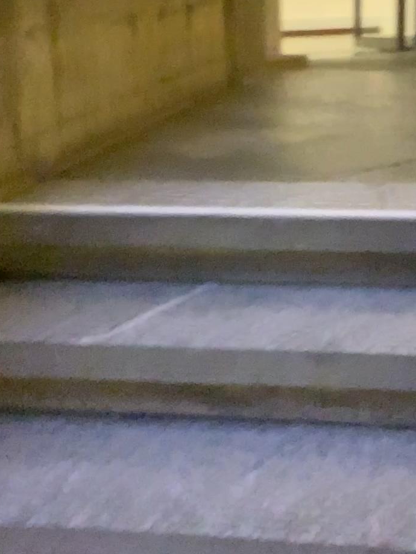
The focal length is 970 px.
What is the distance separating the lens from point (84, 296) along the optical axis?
1940mm

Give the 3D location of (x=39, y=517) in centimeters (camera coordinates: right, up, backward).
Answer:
(-24, -35, -148)

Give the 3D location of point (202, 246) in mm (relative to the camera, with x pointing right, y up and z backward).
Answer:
(-11, 62, -1960)

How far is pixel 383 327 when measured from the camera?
1.71 metres

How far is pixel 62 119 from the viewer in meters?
2.53

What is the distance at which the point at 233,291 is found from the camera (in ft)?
6.27

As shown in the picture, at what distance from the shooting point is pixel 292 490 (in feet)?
4.86

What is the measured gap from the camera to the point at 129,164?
2.57 meters

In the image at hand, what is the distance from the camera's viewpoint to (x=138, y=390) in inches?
69.3

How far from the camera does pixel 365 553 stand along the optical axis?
4.46ft

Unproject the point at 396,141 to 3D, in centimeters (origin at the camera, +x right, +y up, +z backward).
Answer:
(53, 38, -269)

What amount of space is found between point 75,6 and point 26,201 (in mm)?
735

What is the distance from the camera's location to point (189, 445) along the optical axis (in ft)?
5.40
